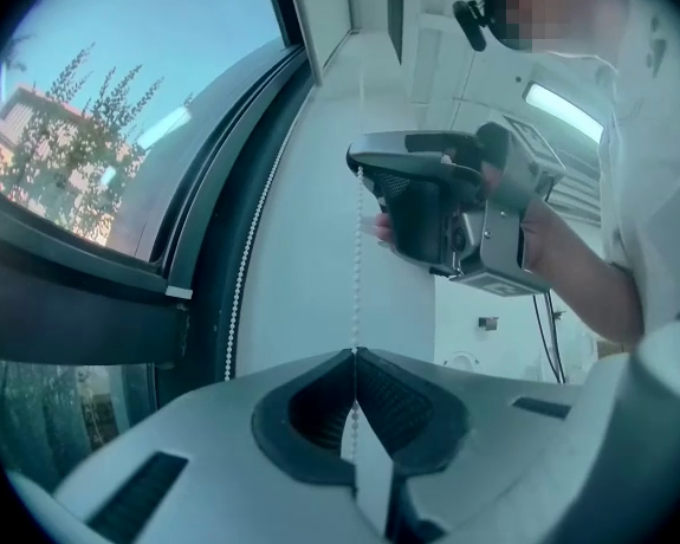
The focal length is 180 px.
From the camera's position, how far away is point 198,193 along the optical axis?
164 mm

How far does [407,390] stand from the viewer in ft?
0.21

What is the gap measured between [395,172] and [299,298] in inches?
6.14

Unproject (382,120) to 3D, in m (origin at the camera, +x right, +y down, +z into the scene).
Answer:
(0.071, -0.264, 0.245)

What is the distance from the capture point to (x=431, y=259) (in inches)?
5.27

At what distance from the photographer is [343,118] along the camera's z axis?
26.2cm

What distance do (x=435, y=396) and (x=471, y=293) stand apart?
1933 mm

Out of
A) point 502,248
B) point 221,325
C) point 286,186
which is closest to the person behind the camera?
point 502,248

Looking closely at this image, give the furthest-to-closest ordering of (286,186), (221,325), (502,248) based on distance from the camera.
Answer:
(286,186) → (221,325) → (502,248)

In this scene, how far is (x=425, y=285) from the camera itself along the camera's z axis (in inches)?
6.82

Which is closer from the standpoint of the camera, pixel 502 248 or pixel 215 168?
pixel 502 248

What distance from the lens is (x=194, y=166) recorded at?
177 mm

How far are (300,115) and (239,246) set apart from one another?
1.008 feet

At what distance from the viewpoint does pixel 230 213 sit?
0.20 meters

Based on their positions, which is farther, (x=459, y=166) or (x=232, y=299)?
(x=232, y=299)

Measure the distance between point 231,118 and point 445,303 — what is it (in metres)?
1.85

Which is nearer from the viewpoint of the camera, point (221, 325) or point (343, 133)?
point (221, 325)

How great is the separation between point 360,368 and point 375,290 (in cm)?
9.6

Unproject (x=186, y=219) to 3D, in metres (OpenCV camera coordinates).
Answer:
(-0.166, -0.055, 0.156)

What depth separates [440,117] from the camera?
3.931 feet

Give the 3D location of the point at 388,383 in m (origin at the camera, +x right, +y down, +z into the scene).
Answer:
(0.022, 0.053, 0.075)

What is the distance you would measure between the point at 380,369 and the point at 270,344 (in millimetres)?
150

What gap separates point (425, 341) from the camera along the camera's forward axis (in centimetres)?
16.1
